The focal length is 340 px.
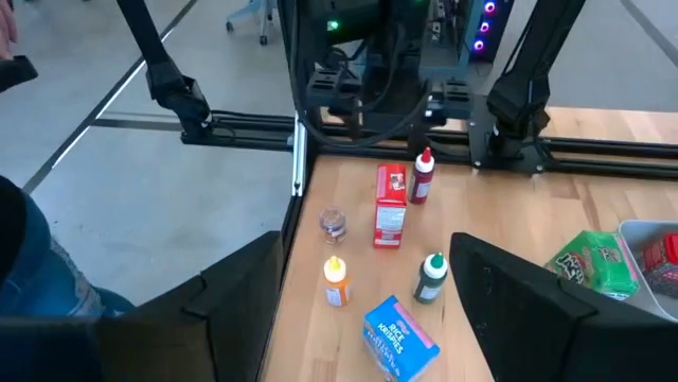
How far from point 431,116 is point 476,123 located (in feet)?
1.12

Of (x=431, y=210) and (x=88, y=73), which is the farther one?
(x=88, y=73)

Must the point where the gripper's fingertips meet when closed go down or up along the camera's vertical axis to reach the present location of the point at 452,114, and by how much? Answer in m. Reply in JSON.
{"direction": "up", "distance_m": 0.099}

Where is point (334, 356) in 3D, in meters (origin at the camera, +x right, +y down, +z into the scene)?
(-0.004, 0.221, 0.455)

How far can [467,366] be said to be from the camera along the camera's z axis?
0.44 metres

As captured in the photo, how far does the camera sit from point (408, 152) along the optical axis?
656 mm

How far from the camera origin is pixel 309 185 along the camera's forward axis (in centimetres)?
64.3

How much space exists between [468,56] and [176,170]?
1.79m

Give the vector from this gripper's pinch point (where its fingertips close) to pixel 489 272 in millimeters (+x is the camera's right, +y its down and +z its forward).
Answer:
(26, 1, -27)

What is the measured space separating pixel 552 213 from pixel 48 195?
2225 millimetres

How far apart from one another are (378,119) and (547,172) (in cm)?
46.0

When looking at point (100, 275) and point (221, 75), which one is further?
point (221, 75)

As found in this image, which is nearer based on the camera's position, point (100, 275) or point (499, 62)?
point (100, 275)

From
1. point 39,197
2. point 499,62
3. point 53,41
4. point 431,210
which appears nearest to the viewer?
point 431,210

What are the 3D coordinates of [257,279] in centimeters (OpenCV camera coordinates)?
(-1.9, 2.2, 8.2)

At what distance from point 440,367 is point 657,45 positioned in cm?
302.0

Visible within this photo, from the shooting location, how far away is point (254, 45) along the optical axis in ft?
8.34

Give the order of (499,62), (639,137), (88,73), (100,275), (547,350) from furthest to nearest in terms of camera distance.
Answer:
(88,73), (499,62), (100,275), (639,137), (547,350)

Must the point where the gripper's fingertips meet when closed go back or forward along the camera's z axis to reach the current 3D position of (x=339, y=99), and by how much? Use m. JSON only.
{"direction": "forward", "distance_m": 0.266}

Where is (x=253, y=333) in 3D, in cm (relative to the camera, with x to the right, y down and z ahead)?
(-2.0, 3.4, 8.1)

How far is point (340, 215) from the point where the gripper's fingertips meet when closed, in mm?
421

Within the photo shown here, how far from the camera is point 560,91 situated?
6.843 feet

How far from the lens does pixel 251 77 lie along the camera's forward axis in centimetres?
228.3

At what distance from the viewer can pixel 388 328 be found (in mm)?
352

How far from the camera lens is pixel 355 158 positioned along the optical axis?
677 mm

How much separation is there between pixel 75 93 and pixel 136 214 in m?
1.29

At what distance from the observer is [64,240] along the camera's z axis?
5.246 feet
